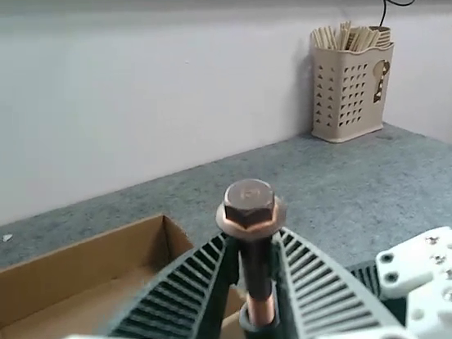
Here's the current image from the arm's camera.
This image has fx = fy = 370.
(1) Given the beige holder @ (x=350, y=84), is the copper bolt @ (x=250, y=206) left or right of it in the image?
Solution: left
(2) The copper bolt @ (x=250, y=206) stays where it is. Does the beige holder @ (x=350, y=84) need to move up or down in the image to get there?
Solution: down
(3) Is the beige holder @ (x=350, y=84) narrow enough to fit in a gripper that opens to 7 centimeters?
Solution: Nope
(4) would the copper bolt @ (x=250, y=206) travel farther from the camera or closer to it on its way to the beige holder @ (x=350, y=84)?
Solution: farther
